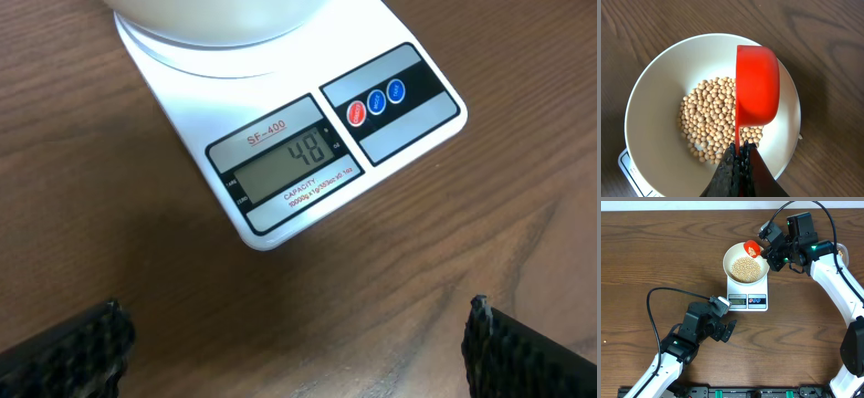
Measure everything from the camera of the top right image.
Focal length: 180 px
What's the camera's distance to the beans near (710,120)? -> ~22.1 centimeters
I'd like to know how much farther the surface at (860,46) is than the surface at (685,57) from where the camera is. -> ~6.9 centimeters
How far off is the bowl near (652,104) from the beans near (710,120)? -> ~6.9 centimeters
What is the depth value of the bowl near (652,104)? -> ~19.9 centimeters
